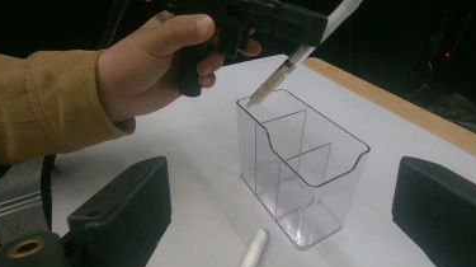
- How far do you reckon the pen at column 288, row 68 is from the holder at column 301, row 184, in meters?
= 0.105
